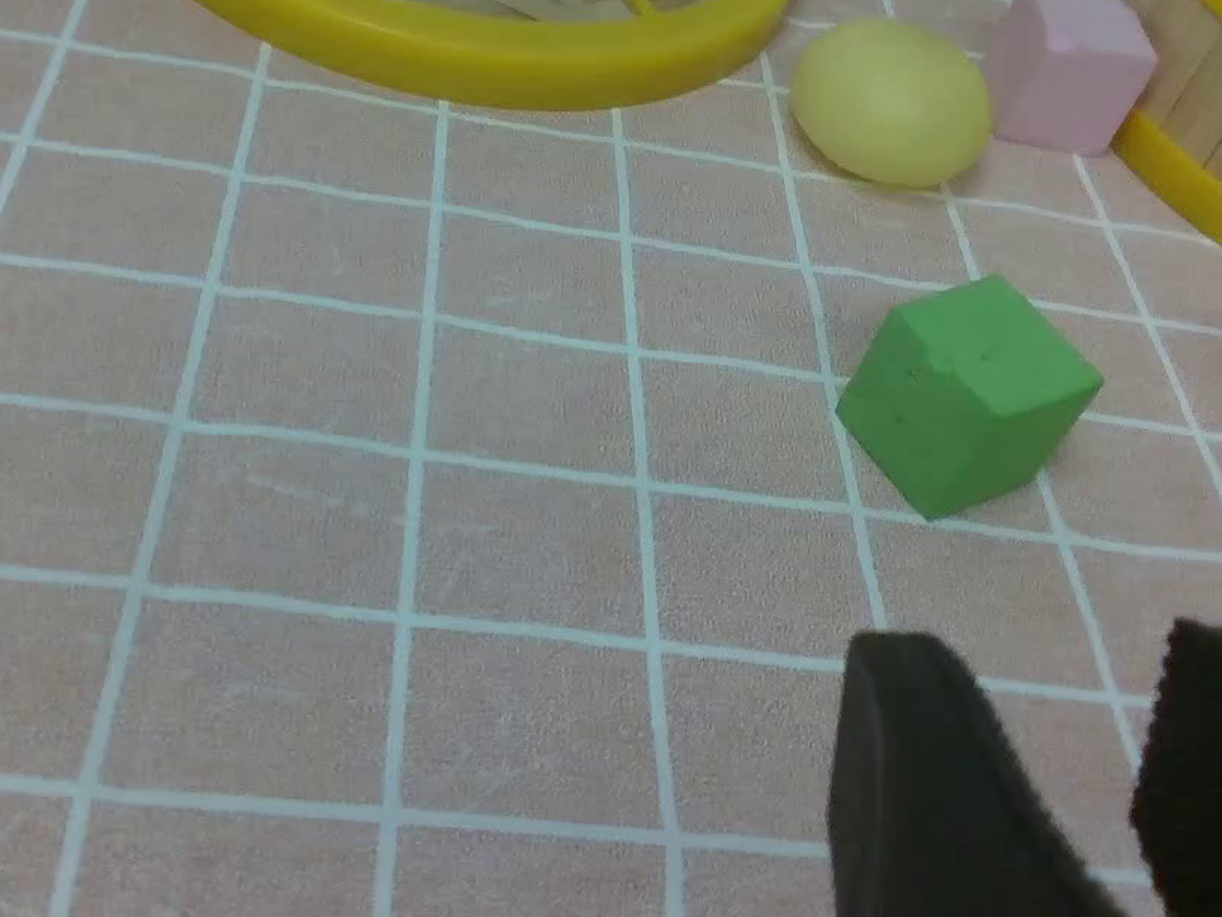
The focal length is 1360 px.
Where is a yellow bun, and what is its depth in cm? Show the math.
Position in the image: (888, 86)
Edges: (799, 63), (988, 142)
Span in the image = √((988 - 799)² + (142 - 63)²) = 205 px
Real span ≈ 5.4 cm
Depth = focal length × real span / span in the image = 1360 × 5.4 / 205 = 35.8 cm
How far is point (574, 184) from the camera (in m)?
0.33
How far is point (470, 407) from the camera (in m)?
0.28
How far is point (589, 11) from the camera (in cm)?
35.2
